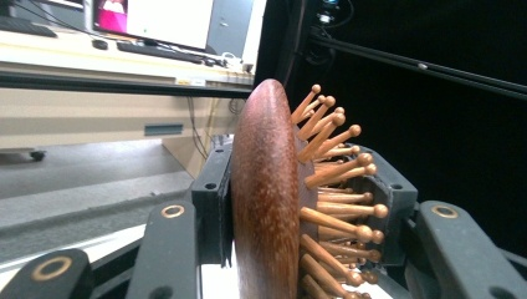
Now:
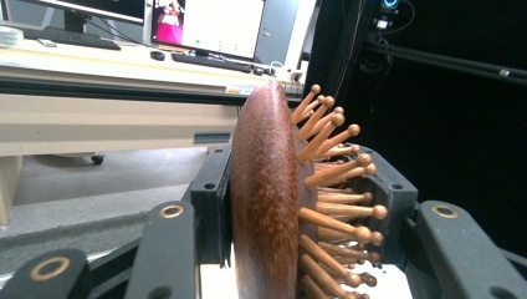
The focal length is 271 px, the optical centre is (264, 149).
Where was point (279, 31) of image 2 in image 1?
[235, 22]
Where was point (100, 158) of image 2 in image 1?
[40, 154]
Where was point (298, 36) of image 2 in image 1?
[256, 27]
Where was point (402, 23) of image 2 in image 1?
[342, 18]
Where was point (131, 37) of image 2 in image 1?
[70, 24]
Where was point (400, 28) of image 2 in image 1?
[341, 22]
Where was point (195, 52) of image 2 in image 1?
[144, 42]
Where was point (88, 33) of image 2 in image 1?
[17, 17]
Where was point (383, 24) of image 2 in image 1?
[325, 18]
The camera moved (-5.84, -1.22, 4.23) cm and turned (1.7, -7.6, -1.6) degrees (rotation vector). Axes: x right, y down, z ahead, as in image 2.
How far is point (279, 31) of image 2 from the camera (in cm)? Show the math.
Match in image 1: (235, 22)
Lens distortion: small
Without the rotation = (235, 22) rotated by (-1.7, 7.6, 1.6) degrees = (275, 32)
Disparity in x = 275 − 279 = -4 px, too small to triangulate
Estimated depth ≈ 453.3 cm
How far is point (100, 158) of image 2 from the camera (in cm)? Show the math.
Match in image 1: (40, 154)
Lens distortion: small
Without the rotation = (40, 154) rotated by (-1.7, 7.6, 1.6) degrees = (95, 156)
Disparity in x = 95 − 100 = -5 px, too small to triangulate
Estimated depth ≈ 165.7 cm
